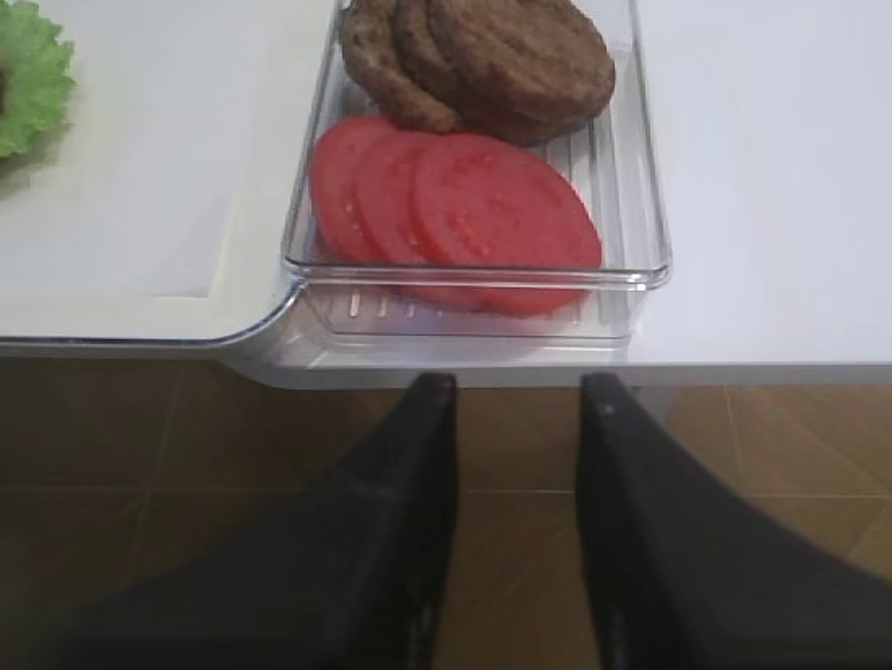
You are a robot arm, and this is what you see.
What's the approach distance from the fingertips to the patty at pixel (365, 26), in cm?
Something like 23.8 centimetres.
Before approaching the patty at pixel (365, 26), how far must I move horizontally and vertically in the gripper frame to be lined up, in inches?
It's 2.5 inches left and 1.6 inches up in the gripper's frame.
